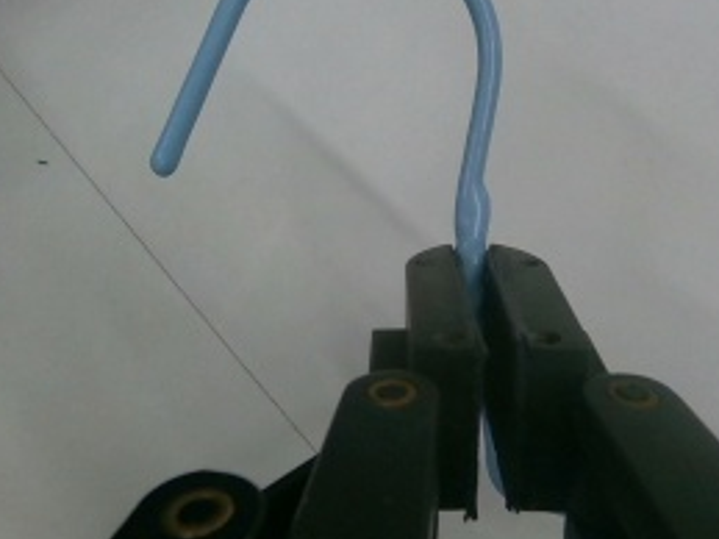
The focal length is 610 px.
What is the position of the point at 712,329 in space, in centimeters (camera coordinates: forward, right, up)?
(15.6, 9.6, -1.6)

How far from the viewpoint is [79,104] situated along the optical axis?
19.3cm

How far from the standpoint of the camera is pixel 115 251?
0.590 ft

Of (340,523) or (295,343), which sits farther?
(295,343)

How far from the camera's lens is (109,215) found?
0.18m

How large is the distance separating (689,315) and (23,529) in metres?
0.18

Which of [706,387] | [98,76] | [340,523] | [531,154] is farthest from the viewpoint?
[98,76]

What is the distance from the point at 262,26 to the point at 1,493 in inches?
5.97

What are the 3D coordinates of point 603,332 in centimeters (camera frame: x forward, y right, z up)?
(15.9, 6.7, -1.7)

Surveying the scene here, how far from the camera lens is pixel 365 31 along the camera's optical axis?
0.19 m

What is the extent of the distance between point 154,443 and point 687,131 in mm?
174

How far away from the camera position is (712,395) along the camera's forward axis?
0.496 feet

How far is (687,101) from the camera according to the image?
173 mm

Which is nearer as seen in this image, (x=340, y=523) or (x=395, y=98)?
(x=340, y=523)

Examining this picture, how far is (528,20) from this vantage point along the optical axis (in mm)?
185

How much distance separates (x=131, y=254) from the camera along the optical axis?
0.587 feet

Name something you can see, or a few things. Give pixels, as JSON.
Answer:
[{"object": "hook", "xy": [489, 65]}, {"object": "wire", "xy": [473, 231]}]

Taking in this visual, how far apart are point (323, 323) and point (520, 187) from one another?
68 millimetres
